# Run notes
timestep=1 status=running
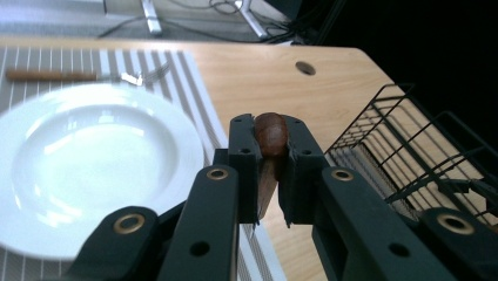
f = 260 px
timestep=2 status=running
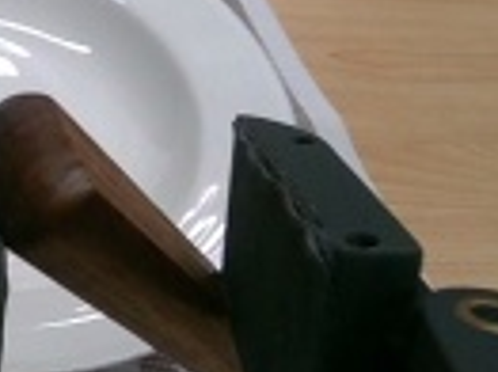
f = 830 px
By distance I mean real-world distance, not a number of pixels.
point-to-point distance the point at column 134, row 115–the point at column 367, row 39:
0.153 metres.
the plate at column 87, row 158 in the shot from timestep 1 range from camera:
0.286 metres.
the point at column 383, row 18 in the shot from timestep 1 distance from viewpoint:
1.336 metres.
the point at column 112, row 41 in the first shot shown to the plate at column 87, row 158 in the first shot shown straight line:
0.249 metres.
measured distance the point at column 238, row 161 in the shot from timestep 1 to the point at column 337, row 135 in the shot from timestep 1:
0.402 metres.
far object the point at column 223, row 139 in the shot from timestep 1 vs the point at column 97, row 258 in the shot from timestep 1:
The point at column 223, row 139 in the shot from timestep 1.
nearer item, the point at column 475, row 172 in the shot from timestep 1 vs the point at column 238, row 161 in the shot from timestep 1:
The point at column 238, row 161 in the shot from timestep 1.
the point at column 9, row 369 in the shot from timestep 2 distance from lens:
0.182 metres.
